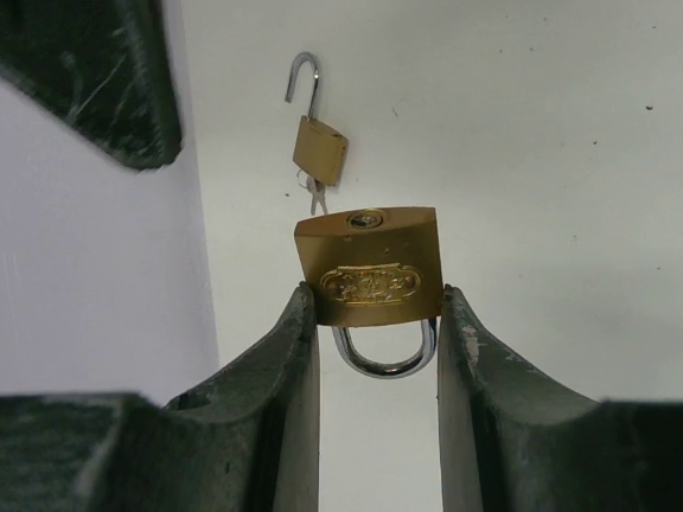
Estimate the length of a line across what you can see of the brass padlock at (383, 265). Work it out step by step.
True size ~ 3.5 cm
Edges: (304, 274), (438, 260)
Size in the image = sqrt((438 - 304)**2 + (274 - 260)**2) = 135 px
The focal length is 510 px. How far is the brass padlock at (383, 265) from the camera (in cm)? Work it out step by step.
Distance = focal length * true size / size in the image = 510 * 3.5 / 135 = 13.2 cm
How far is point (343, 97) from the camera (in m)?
0.496
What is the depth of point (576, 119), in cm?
34.0
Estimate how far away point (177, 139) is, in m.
0.114
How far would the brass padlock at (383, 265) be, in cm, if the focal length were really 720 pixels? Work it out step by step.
Distance = focal length * true size / size in the image = 720 * 3.5 / 135 = 18.7 cm
